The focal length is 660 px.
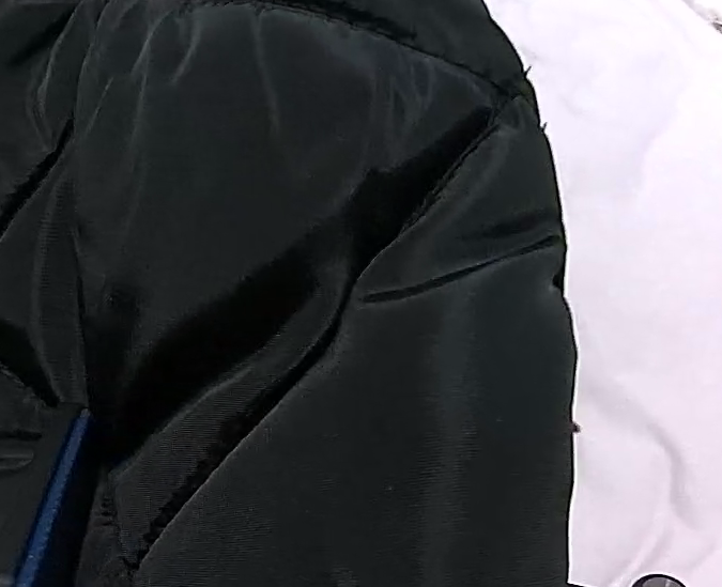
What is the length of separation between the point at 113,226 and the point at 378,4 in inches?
2.46

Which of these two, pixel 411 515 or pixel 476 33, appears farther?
pixel 476 33

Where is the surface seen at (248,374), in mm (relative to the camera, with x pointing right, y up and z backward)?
(-17, -12, -98)

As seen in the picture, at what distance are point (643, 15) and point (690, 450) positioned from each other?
24.6 centimetres

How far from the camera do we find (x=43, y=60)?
138 millimetres

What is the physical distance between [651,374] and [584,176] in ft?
0.289

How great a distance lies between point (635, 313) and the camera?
0.221m

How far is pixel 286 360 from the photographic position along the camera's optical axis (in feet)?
0.319

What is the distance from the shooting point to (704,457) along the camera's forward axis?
190 millimetres

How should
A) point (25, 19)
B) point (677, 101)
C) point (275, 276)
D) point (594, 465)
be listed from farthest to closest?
point (677, 101) > point (594, 465) > point (25, 19) > point (275, 276)

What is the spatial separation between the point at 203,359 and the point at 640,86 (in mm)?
272

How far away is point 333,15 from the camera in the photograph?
0.116 m

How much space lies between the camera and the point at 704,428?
0.642 ft

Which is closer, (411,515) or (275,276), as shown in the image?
(411,515)

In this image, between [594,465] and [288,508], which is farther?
[594,465]

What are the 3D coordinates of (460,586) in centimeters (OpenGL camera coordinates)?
(1.2, -3.2, -6.7)

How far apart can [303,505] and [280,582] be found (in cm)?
1.0

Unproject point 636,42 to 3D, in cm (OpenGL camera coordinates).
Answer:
(15.2, 12.7, -31.0)

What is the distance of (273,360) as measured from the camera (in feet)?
0.322

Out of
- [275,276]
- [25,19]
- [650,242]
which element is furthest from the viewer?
[650,242]

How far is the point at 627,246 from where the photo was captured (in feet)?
0.778

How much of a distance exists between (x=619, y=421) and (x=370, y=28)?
0.146 metres

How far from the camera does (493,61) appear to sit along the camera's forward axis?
0.366 ft
